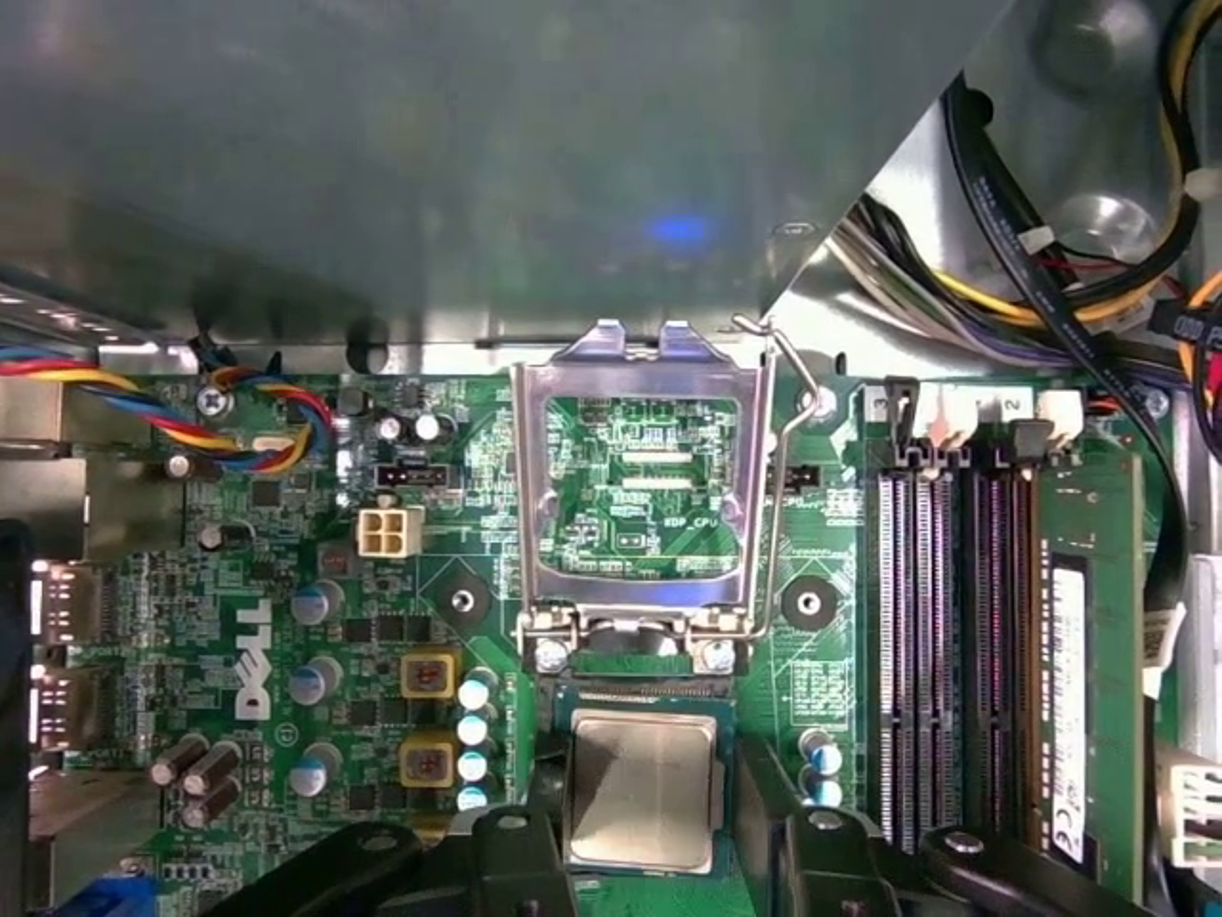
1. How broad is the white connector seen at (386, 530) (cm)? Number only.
1.4
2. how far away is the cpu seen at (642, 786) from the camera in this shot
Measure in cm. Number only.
15.5
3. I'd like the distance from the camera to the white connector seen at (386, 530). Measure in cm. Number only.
15.4
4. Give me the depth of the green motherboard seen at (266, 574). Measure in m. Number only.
0.165
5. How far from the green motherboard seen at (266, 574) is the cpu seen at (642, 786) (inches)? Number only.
3.7
